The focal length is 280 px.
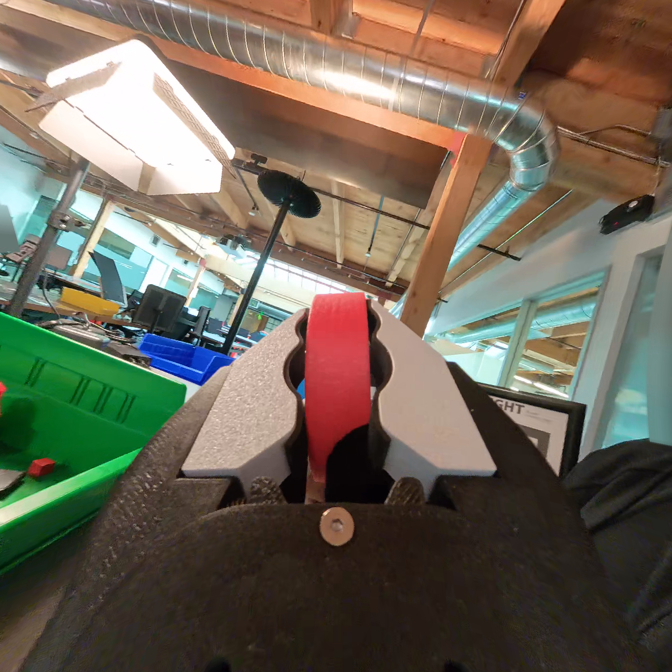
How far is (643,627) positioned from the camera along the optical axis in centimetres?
18.1

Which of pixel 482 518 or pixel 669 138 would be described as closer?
pixel 482 518

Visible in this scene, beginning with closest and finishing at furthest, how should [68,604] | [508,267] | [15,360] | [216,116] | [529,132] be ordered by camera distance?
[68,604], [15,360], [529,132], [216,116], [508,267]

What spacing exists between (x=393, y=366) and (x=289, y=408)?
3.6 cm

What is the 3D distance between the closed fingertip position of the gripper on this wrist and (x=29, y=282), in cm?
78.2

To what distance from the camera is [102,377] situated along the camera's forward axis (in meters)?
0.27

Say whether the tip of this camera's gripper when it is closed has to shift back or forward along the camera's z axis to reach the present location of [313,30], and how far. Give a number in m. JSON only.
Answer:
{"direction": "forward", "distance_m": 1.466}

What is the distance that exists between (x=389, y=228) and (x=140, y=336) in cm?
373.4

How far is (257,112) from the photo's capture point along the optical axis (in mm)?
2356

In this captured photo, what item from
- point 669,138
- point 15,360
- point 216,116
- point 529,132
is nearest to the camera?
point 15,360

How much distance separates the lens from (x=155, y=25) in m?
1.79

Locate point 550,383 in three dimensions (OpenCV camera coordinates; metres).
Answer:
(2.630, 0.585, 3.453)

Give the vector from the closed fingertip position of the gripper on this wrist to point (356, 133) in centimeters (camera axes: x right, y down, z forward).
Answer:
(16.6, -163.5, 214.3)

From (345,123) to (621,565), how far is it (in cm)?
279.0

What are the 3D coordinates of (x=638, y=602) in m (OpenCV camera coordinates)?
(0.207, 0.183, 0.193)

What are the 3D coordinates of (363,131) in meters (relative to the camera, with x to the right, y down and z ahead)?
(0.219, -1.656, 2.278)

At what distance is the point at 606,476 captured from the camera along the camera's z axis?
12.43 inches

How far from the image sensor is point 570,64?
183.8 centimetres

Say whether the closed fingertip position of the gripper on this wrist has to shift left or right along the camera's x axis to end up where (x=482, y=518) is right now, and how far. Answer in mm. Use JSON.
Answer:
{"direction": "right", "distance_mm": 27}

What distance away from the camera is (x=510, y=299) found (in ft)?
10.71

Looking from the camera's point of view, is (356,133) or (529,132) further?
(356,133)

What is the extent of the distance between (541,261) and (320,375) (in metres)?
3.62

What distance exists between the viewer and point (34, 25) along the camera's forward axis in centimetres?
237.4

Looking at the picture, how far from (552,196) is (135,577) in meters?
3.74

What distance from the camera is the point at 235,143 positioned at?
2.40 m

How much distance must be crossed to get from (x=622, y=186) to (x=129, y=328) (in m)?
3.85

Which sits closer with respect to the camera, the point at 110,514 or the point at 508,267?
the point at 110,514
